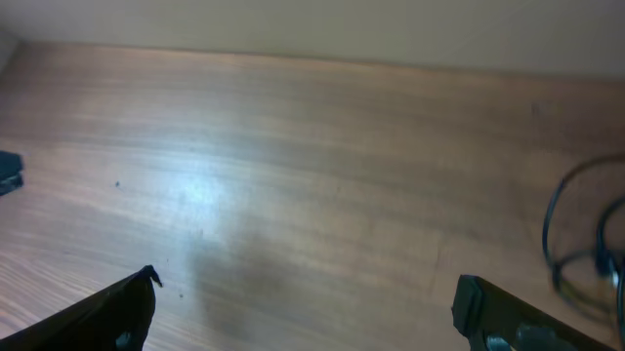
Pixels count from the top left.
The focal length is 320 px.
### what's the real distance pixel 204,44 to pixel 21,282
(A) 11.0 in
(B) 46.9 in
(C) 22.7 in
C

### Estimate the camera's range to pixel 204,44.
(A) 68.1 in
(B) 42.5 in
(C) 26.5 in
C

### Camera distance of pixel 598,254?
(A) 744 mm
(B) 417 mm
B

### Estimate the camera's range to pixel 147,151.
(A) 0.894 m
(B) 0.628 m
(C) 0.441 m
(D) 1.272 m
B

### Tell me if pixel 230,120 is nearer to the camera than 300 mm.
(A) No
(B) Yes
A

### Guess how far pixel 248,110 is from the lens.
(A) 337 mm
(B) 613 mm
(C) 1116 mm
B

